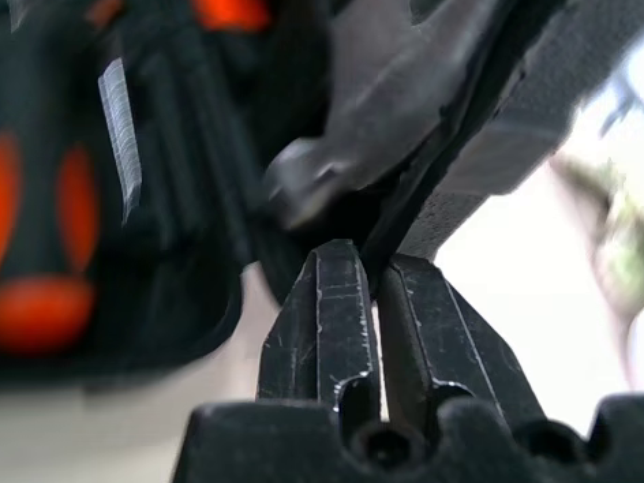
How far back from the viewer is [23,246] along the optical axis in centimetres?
11.6

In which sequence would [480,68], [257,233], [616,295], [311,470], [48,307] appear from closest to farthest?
[311,470] → [480,68] → [48,307] → [257,233] → [616,295]

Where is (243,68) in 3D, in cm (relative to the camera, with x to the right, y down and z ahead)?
(-2.3, -5.2, 16.2)

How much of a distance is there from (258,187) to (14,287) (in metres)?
0.07

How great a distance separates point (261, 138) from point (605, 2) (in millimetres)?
98

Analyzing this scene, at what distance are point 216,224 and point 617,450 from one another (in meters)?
0.11

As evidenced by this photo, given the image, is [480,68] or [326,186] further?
[326,186]

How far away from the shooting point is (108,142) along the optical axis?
149 millimetres

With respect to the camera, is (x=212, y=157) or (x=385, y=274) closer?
(x=385, y=274)

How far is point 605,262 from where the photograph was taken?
0.36m

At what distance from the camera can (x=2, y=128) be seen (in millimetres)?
124

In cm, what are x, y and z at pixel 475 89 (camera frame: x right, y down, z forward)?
(2.6, -2.6, 9.1)

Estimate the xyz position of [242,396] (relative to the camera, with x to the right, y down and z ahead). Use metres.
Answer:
(-0.021, 0.041, 0.143)

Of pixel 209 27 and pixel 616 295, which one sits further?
pixel 616 295

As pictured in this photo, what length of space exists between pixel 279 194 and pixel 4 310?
0.07 m

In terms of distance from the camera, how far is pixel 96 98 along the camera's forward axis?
0.15m

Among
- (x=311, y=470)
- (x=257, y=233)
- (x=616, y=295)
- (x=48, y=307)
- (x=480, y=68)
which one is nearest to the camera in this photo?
(x=311, y=470)

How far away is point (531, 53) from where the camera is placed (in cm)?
8.4

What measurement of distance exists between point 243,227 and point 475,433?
0.10 metres

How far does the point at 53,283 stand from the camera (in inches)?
4.67

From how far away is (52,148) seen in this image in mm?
130

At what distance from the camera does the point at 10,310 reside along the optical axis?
114mm

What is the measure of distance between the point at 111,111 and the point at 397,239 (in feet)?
0.31
